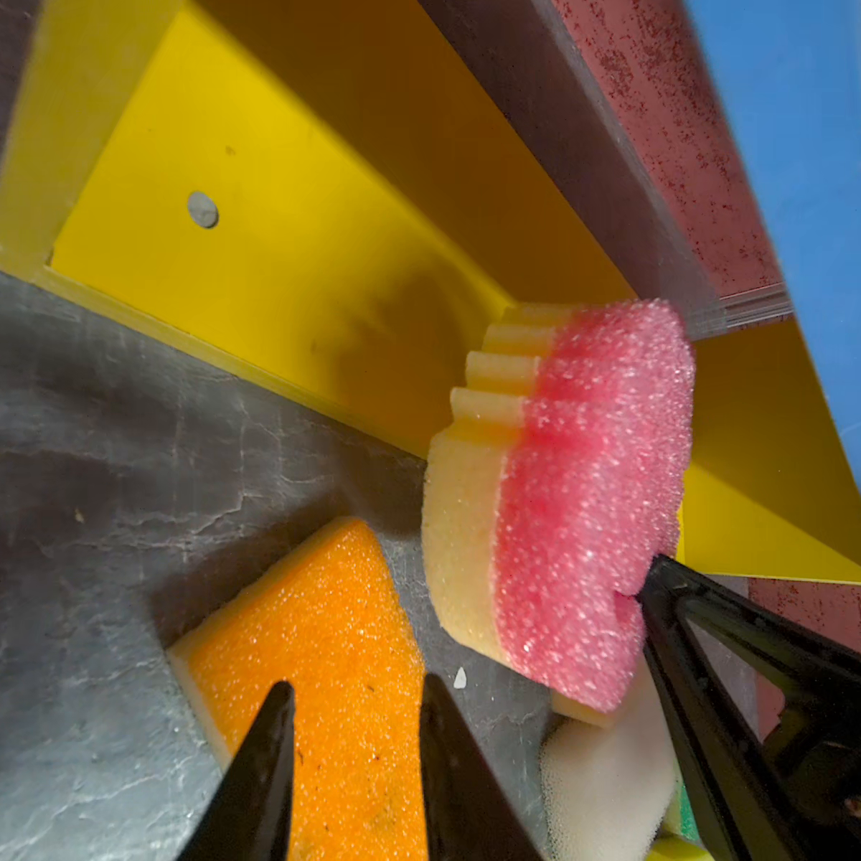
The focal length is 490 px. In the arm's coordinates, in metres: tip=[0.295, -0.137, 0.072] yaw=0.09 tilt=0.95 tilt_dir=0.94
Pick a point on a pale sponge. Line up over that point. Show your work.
Pale sponge: pixel (561, 453)
Where the gripper would land: (234, 661)
Error right in the picture ≈ 0.031 m
Error up in the picture ≈ 0.046 m
Picture right, in the arm's axes = (cos(yaw), sin(yaw)) = (cos(0.09), sin(0.09)) = (0.996, 0.090)
Picture up, in the arm's axes = (-sin(yaw), cos(yaw)) = (-0.090, 0.996)
Move = error right · picture right + error up · picture up = 0.031 · (0.996, 0.090) + 0.046 · (-0.090, 0.996) = (0.027, 0.049) m
Target = tip + move = (0.295, -0.137) + (0.027, 0.049) = (0.322, -0.088) m
Distance to move = √(0.027² + 0.049²) = 0.056 m
Lined up to begin with (within 0.02 m)? 0.056 ≥ 0.02, so no
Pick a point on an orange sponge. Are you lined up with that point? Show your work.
Orange sponge: pixel (317, 629)
Where the gripper would land: (234, 661)
Error right in the picture ≈ 0.026 m
Error up in the picture ≈ 0.004 m
Picture right, in the arm's axes = (cos(yaw), sin(yaw)) = (cos(0.09), sin(0.09)) = (0.996, 0.090)
Picture up, in the arm's axes = (-sin(yaw), cos(yaw)) = (-0.090, 0.996)
Move = error right · picture right + error up · picture up = 0.026 · (0.996, 0.090) + 0.004 · (-0.090, 0.996) = (0.026, 0.006) m
Target = tip + move = (0.295, -0.137) + (0.026, 0.006) = (0.321, -0.131) m
Distance to move = √(0.026² + 0.006²) = 0.027 m
Lined up (within 0.02 m)? 0.027 ≥ 0.02, so no
